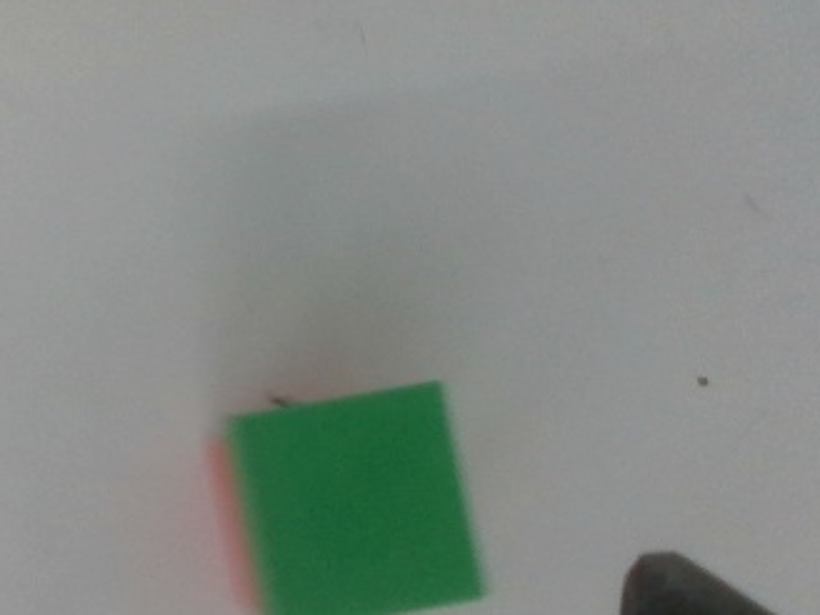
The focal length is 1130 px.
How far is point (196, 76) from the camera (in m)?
0.35
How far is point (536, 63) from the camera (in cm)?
36.2
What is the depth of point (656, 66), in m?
0.36
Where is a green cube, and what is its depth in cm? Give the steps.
Pixel: (353, 506)
Edges: (247, 528), (458, 487)
Size in pixels = √((458 − 247)² + (528 − 487)²) = 215 px
True size ≈ 4.5 cm
Depth = focal length × true size ÷ size in pixels = 1130 × 4.5 ÷ 215 = 23.7 cm
